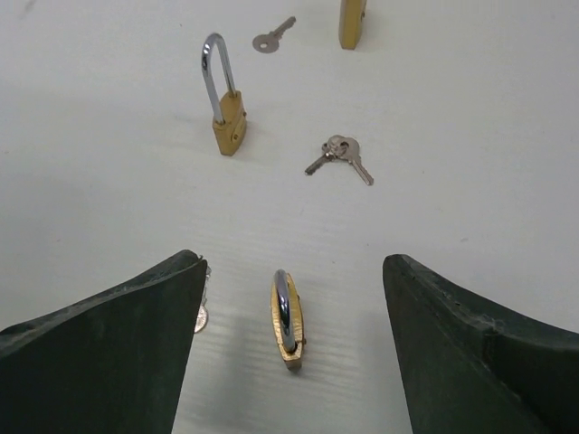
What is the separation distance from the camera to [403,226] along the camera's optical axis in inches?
8.36

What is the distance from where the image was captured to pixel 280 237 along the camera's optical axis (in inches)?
8.36

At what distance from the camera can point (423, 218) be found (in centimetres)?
21.4

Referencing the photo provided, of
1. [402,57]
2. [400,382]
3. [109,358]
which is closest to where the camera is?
[109,358]

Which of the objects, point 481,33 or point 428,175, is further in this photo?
point 481,33

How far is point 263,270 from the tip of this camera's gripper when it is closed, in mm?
58

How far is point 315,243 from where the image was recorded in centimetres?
21.0

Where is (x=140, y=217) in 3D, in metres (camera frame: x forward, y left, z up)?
(0.221, 0.083, 0.000)

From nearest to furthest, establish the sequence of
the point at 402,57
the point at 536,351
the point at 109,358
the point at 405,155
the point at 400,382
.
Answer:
1. the point at 536,351
2. the point at 109,358
3. the point at 400,382
4. the point at 405,155
5. the point at 402,57

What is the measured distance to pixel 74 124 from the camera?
0.832 feet

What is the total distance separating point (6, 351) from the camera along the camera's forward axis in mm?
54

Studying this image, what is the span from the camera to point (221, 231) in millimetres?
215

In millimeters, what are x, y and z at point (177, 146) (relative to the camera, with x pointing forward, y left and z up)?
(243, 69, 43)

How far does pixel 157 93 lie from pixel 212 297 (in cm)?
14.8

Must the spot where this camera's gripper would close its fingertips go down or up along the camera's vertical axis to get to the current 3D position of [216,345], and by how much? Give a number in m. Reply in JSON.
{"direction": "down", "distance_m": 0.044}

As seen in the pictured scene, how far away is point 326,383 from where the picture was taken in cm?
17.8

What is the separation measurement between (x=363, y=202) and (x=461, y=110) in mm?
96

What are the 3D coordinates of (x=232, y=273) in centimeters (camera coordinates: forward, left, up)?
(20.4, 3.0, -2.9)

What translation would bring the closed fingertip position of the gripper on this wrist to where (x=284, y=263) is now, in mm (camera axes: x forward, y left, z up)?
(56, 4, -7)

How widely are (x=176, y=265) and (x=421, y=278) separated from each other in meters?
0.077

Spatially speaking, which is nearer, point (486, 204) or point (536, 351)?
point (536, 351)

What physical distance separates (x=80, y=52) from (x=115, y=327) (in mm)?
273

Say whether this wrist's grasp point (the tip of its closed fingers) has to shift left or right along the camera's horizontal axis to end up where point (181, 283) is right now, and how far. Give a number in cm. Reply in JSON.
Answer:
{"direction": "left", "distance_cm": 3.4}

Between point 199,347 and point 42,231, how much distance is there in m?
0.114

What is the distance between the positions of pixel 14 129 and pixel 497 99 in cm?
31.5

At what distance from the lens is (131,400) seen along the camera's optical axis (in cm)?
8.6

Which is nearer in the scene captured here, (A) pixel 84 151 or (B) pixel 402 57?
(A) pixel 84 151
